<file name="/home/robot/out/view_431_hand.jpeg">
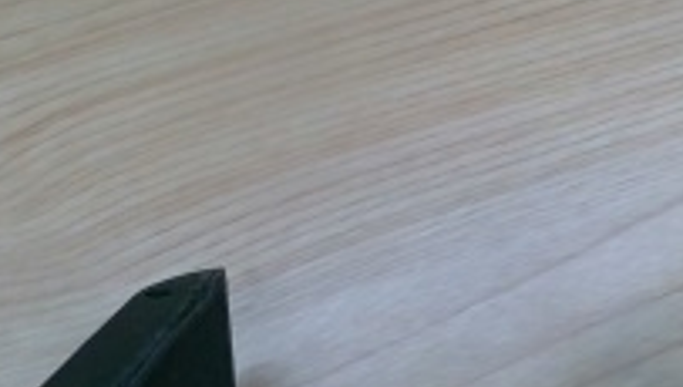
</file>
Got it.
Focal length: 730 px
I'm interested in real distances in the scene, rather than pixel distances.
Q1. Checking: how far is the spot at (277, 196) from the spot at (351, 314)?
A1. 2.5 centimeters

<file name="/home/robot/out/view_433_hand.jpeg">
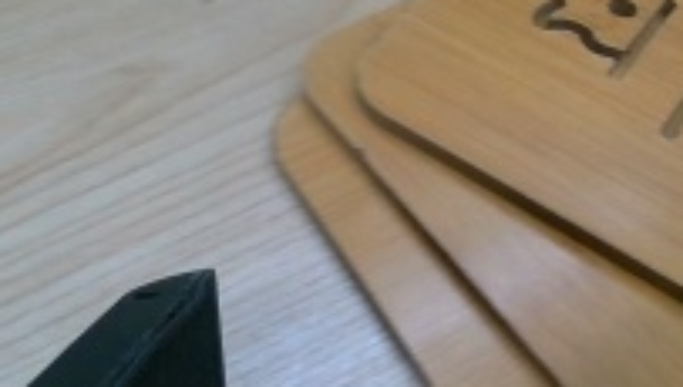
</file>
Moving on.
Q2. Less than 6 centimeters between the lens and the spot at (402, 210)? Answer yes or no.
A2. no

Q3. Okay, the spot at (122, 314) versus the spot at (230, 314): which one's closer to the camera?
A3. the spot at (122, 314)

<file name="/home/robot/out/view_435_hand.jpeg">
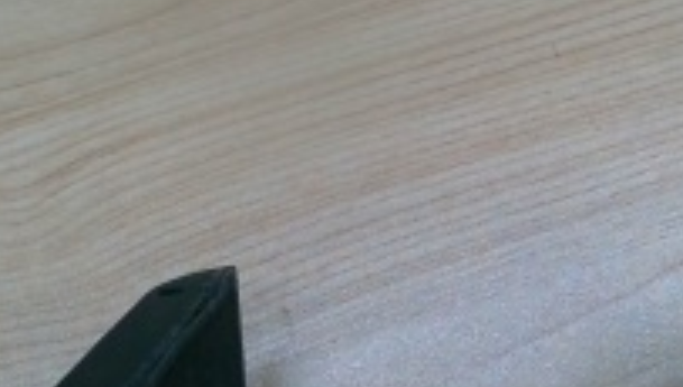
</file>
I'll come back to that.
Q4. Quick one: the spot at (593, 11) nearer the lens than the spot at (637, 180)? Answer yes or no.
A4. no

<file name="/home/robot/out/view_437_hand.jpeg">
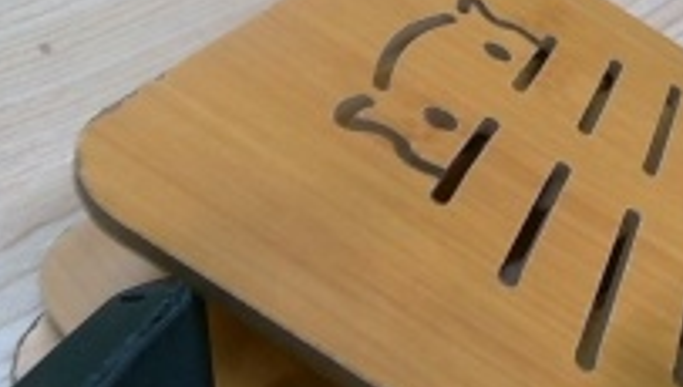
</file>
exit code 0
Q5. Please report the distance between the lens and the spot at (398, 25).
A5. 13.3 centimeters

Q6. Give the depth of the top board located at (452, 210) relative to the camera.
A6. 9.8 centimeters

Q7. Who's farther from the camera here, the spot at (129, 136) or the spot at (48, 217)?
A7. the spot at (48, 217)

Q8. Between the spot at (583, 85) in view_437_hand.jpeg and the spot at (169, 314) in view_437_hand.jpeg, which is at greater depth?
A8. the spot at (583, 85) in view_437_hand.jpeg

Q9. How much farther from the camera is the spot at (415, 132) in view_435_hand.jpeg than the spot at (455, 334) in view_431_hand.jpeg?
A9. 2.1 centimeters

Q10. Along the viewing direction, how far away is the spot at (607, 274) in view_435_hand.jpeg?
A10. 11.3 centimeters

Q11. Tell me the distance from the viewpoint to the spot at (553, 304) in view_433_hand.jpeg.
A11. 12.1 centimeters

